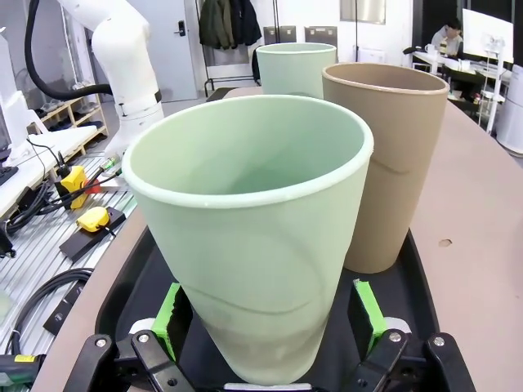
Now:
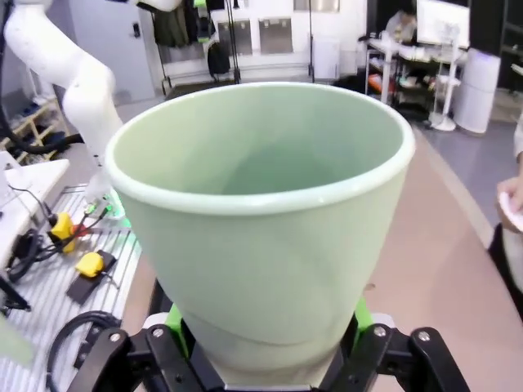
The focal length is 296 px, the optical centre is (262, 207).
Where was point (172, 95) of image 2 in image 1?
[213, 97]
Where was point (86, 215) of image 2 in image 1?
[101, 169]
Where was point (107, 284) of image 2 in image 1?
[109, 242]
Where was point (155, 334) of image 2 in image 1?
on the gripper
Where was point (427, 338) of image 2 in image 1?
on the gripper
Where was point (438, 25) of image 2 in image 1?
[484, 38]
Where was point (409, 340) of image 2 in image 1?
on the gripper
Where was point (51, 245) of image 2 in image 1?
[58, 199]
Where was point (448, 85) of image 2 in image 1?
[492, 101]
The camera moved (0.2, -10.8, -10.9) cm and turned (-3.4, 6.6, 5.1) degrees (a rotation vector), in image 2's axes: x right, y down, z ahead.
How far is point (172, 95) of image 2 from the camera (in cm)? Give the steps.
In image 1: (213, 97)
Lens distortion: too large to triangulate
Depth: about 364.0 cm
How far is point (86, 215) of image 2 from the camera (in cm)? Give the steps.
In image 1: (101, 169)
Lens distortion: too large to triangulate
Depth: about 67.7 cm
